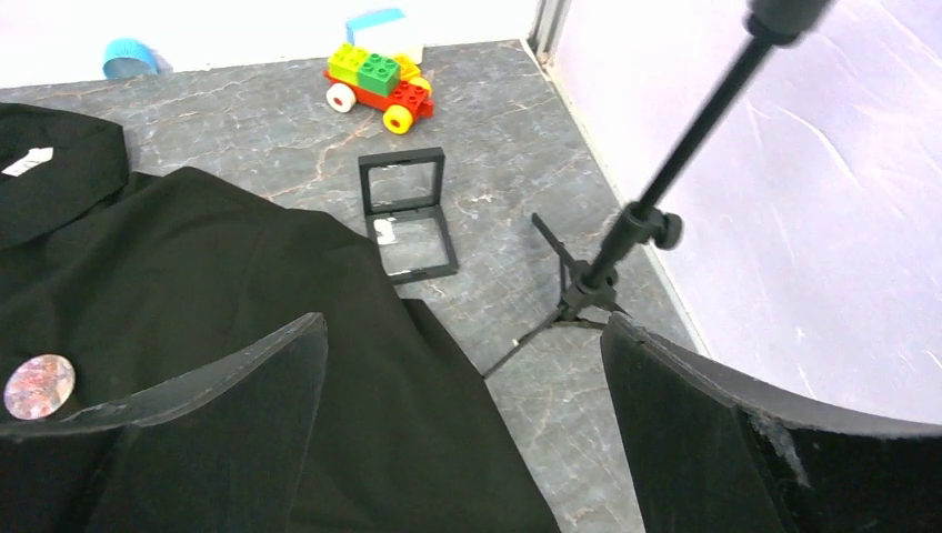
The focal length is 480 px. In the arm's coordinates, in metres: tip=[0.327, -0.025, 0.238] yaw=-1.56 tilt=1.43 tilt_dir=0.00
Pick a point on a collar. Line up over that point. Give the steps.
Collar: at (53, 191)
Spot straight below the gripper: (432, 451)
Offset right in the picture ≈ -0.313 m
Offset up in the picture ≈ 0.185 m
Picture right, in the arm's axes = (cos(yaw), sin(yaw)) = (cos(-1.56), sin(-1.56)) = (0.011, -1.000)
Picture up, in the arm's axes = (-sin(yaw), cos(yaw)) = (1.000, 0.011)
Move = offset right × picture right + offset up × picture up = -0.313 × (0.011, -1.000) + 0.185 × (1.000, 0.011) = (0.182, 0.315) m
New position = tip + move = (0.327, -0.025) + (0.182, 0.315) = (0.509, 0.290) m
Distance to move = √(0.182² + 0.315²) = 0.364 m
Lined up before the move (within 0.02 m)? 0.364 ≥ 0.02, so no
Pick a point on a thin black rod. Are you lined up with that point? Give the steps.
Thin black rod: at (619, 241)
Spot straight below the gripper: (432, 451)
Offset right in the picture ≈ 0.102 m
Offset up in the picture ≈ 0.100 m
Picture right, in the arm's axes = (cos(yaw), sin(yaw)) = (cos(-1.56), sin(-1.56)) = (0.011, -1.000)
Picture up, in the arm's axes = (-sin(yaw), cos(yaw)) = (1.000, 0.011)
Move = offset right × picture right + offset up × picture up = 0.102 × (0.011, -1.000) + 0.100 × (1.000, 0.011) = (0.101, -0.101) m
New position = tip + move = (0.327, -0.025) + (0.101, -0.101) = (0.428, -0.126) m
Distance to move = √(0.101² + (-0.101)²) = 0.143 m
Lined up (within 0.02 m)? 0.143 ≥ 0.02, so no
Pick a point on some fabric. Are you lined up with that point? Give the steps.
Fabric: at (161, 267)
Spot straight below the gripper: (432, 451)
Offset right in the picture ≈ -0.225 m
Offset up in the picture ≈ 0.135 m
Picture right, in the arm's axes = (cos(yaw), sin(yaw)) = (cos(-1.56), sin(-1.56)) = (0.011, -1.000)
Picture up, in the arm's axes = (-sin(yaw), cos(yaw)) = (1.000, 0.011)
Move = offset right × picture right + offset up × picture up = -0.225 × (0.011, -1.000) + 0.135 × (1.000, 0.011) = (0.133, 0.226) m
New position = tip + move = (0.327, -0.025) + (0.133, 0.226) = (0.460, 0.201) m
Distance to move = √(0.133² + 0.226²) = 0.262 m
Lined up (within 0.02 m)? 0.262 ≥ 0.02, so no
